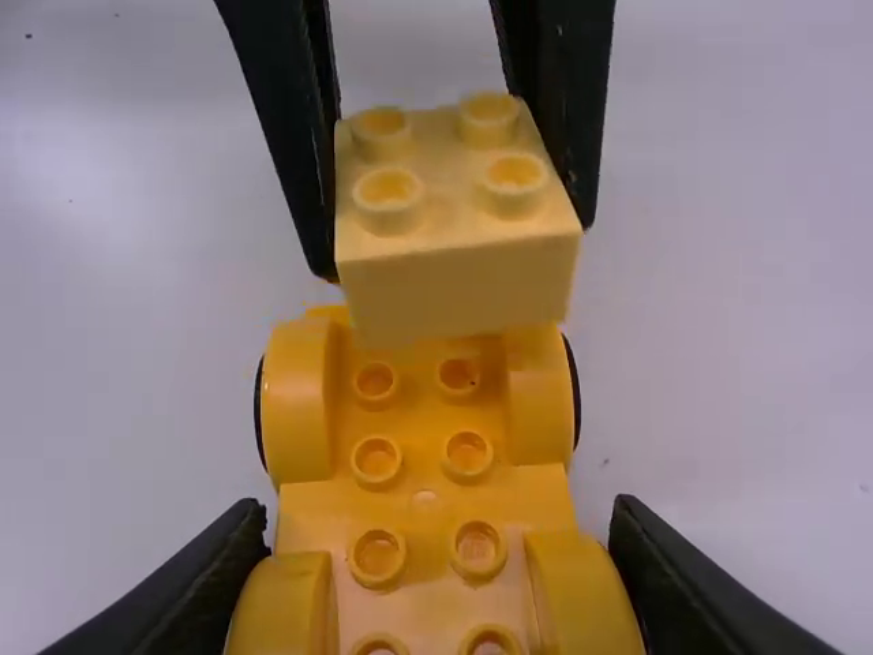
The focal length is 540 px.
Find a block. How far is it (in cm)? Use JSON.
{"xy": [459, 232], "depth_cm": 6.9}
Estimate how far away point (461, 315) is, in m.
0.08
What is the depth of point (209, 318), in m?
0.14
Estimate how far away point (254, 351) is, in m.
0.14
